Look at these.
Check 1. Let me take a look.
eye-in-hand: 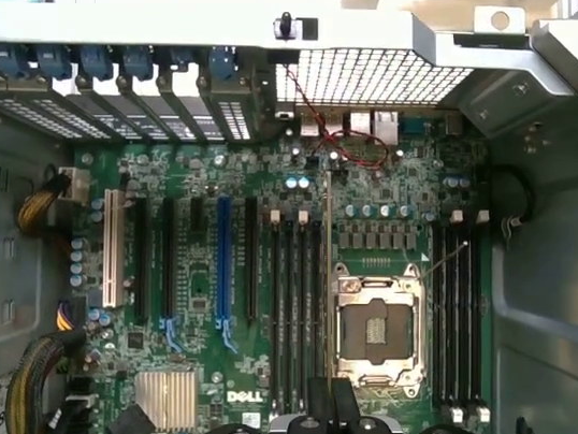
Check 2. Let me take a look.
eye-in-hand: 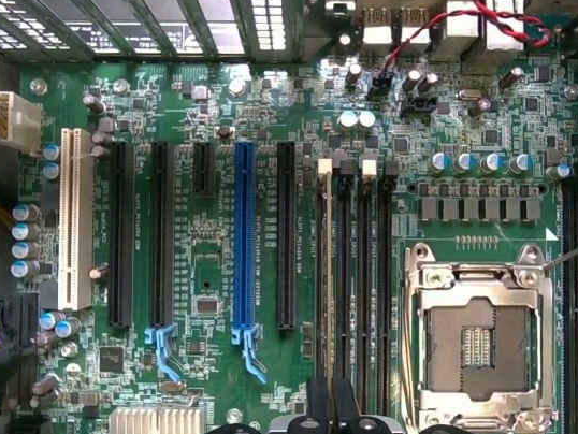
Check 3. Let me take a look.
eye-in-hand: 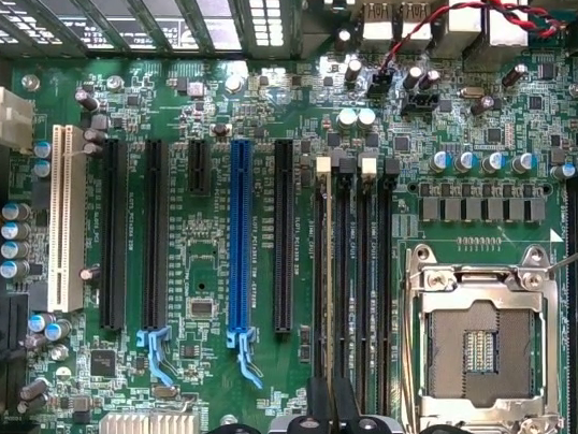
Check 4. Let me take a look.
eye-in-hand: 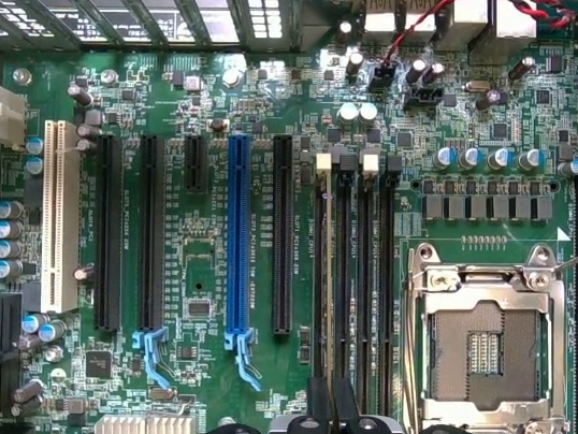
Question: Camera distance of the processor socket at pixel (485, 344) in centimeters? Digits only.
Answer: 19.4

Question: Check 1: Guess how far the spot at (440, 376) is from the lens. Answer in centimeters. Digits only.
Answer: 31.9

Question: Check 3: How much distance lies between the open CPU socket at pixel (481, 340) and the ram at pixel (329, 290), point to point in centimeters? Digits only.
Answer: 7.9

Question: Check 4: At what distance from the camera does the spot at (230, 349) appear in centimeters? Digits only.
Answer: 19.8

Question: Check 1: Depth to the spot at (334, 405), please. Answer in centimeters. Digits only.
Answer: 12.5

